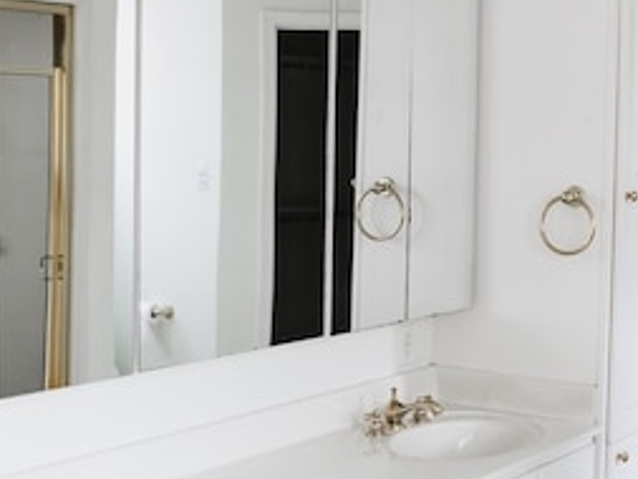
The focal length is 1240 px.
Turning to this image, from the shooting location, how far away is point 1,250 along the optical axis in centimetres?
229

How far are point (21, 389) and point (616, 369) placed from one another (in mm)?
1704

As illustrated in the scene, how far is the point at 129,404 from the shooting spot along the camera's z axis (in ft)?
8.74

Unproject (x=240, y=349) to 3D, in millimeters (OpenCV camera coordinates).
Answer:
(-172, 247, 2818)

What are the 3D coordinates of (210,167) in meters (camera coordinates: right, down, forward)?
(-0.23, -0.15, 2.70)

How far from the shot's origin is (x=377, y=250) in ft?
10.5

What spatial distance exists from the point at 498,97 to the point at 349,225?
68 centimetres

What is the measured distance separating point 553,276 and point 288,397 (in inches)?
32.8

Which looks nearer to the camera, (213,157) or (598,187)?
(213,157)

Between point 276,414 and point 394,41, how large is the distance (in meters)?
0.99

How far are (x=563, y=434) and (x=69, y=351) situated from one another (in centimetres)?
140

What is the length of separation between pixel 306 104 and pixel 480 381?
1072mm

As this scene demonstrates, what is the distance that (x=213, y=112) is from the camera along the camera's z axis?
8.82 feet

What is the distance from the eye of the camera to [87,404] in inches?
101

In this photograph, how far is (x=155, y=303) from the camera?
258 cm

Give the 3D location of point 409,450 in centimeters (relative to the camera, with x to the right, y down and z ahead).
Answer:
(24, 55, 324)

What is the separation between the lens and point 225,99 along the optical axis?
8.93 feet

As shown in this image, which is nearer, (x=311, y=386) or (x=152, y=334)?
(x=152, y=334)

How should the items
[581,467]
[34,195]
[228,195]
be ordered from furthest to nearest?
[581,467] → [228,195] → [34,195]

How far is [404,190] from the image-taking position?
325cm

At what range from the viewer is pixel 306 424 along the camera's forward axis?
10.3 feet

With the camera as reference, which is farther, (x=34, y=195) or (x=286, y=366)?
(x=286, y=366)

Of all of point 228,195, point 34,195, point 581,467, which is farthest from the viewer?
point 581,467
